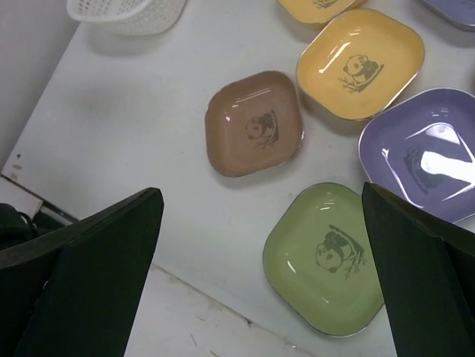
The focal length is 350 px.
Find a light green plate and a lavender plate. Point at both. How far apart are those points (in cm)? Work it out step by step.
Light green plate: at (318, 264), depth: about 40.7 cm
Lavender plate: at (436, 149), depth: about 39.9 cm
Difference in the image plane: about 19.0 cm
Depth difference = 40.7 - 39.9 = 0.8 cm
Straight-line distance = sqrt(difference in the image plane^2 + depth difference^2) = sqrt(19.0^2 + 0.8^2) = 19.0 cm
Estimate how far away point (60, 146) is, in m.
0.67
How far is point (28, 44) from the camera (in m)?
0.73
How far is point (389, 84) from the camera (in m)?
0.45
